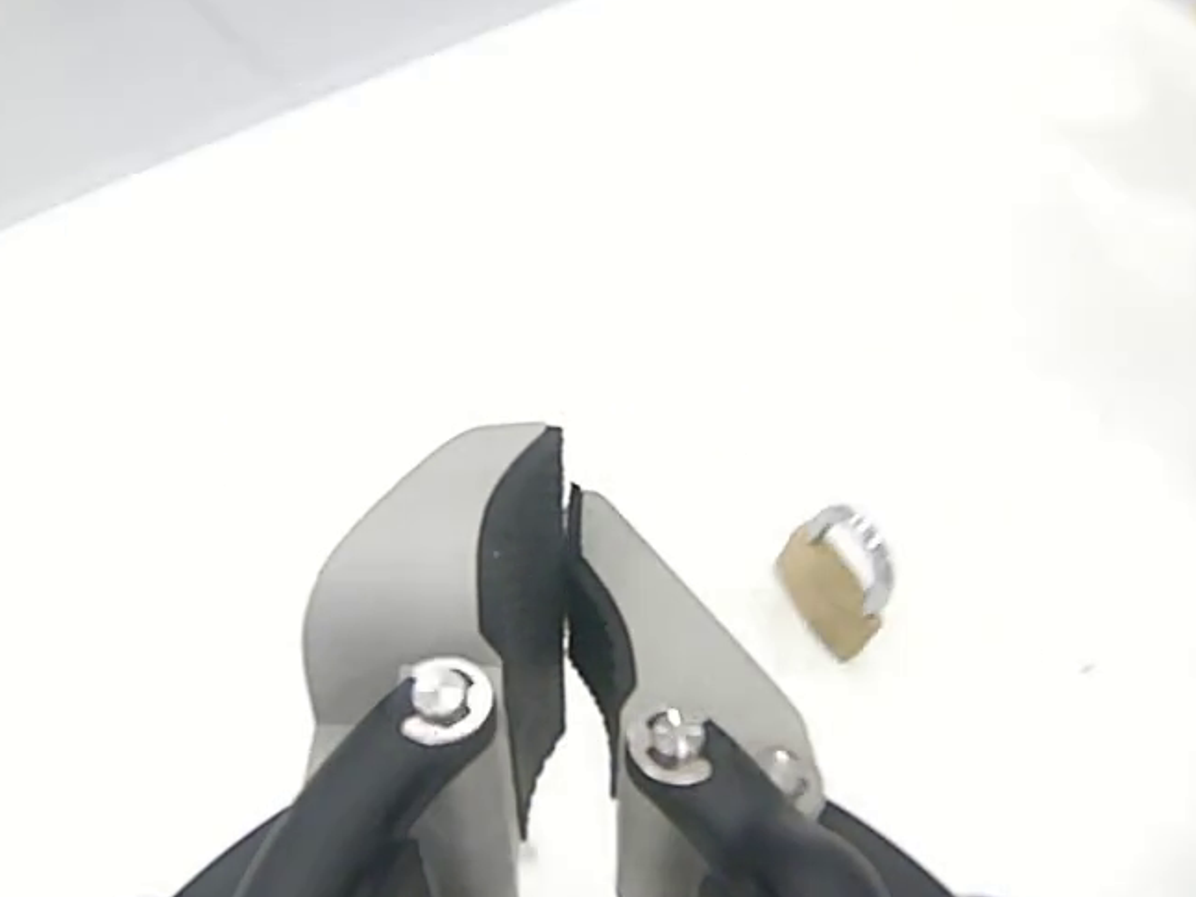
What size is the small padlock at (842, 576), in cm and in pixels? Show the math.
Real span ≈ 4.2 cm
Edge pixels: (804, 523), (879, 627)
Span in pixels = √((879 - 804)² + (627 - 523)²) = 128 px
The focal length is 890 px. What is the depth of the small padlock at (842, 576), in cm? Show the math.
Depth = focal length × real span / span in pixels = 890 × 4.2 / 128 = 29.2 cm
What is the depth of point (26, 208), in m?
1.22
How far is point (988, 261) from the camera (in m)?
0.43
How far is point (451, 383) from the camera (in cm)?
37.2
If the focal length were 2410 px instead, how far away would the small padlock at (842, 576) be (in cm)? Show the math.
Depth = focal length × real span / span in pixels = 2410 × 4.2 / 128 = 79.1 cm
